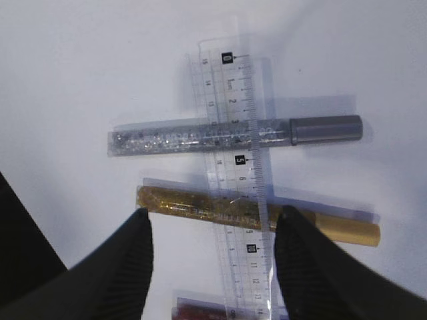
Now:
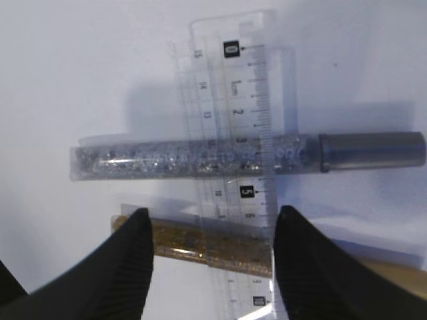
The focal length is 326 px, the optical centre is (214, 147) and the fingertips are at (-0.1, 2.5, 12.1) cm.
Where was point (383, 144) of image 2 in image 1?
[333, 122]
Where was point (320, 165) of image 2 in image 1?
[290, 140]
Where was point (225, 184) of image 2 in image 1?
[224, 155]
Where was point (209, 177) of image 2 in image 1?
[212, 150]
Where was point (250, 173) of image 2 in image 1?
[242, 145]
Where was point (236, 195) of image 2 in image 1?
[232, 163]
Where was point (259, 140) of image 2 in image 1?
[247, 121]
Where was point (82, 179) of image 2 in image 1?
[117, 155]
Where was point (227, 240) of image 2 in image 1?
[225, 199]
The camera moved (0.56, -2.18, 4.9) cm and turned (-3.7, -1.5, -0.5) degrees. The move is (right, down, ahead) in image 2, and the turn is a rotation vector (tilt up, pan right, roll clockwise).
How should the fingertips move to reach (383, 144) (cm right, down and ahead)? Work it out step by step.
Match in image 1: (333, 122)
Lens distortion: small
With the camera's turn undone = (333, 122) rotated by (3.7, 1.5, 0.5) degrees = (344, 101)
Shift in y = 101 - 144 = -43 px
Pixels from centre = 101 - 147 = -46 px
Depth = (focal length * move down - pixels from centre * move ahead) / shift = (326 * (-2.18) - (-46) * 4.9) / (-43) = (-710.68 - (-225.4)) / (-43) = -485.28 / (-43) = 11.3 cm
Right of the camera = (x - centre x) * depth / focal length = (383 - 214) * 11.3 / 326 = 5.9 cm
Down from the camera = (y - centre y) * depth / focal length = (144 - 147) * 11.3 / 326 = -0.1 cm
Offset = (right, down, depth) - fingertips = (5.9, -0.1, 11.3) - (-0.1, 2.5, 12.1) = (6.0, -2.6, -0.8) cm
Would closing now pinch that exact spot? no
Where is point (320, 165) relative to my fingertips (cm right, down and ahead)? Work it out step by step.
Match in image 1: (290, 140)
Lens distortion: small
With the camera's turn undone = (290, 140) rotated by (3.7, 1.5, 0.5) degrees = (299, 119)
Shift in y = 119 - 165 = -46 px
Pixels from centre = 119 - 147 = -28 px
Depth = (focal length * move down - pixels from centre * move ahead) / shift = (326 * (-2.18) - (-28) * 4.9) / (-46) = (-710.68 - (-137.2)) / (-46) = -573.48 / (-46) = 12.5 cm
Right of the camera = (x - centre x) * depth / focal length = (320 - 214) * 12.5 / 326 = 4.1 cm
Down from the camera = (y - centre y) * depth / focal length = (165 - 147) * 12.5 / 326 = 0.7 cm
Offset = (right, down, depth) - fingertips = (4.1, 0.7, 12.5) - (-0.1, 2.5, 12.1) = (4.2, -1.8, 0.4) cm
Would closing now pinch that exact spot? maybe
